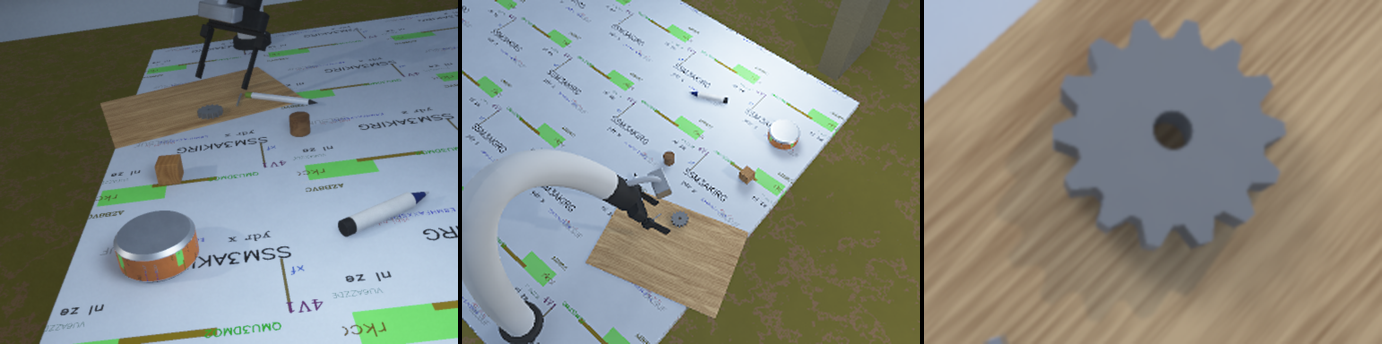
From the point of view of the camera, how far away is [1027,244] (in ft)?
0.48

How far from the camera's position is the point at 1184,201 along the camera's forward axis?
0.14 metres

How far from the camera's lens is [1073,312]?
145mm

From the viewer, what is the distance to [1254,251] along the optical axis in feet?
0.50

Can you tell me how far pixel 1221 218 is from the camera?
0.15 metres

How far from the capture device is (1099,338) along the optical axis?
0.475 ft

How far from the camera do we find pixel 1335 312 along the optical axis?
5.96 inches

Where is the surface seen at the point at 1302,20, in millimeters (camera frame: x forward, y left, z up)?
(163, -31, 31)

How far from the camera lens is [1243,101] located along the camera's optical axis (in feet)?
0.48

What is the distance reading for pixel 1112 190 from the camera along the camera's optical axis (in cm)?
14.1

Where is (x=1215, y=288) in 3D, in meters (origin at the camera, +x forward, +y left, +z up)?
(0.149, -0.012, -0.023)
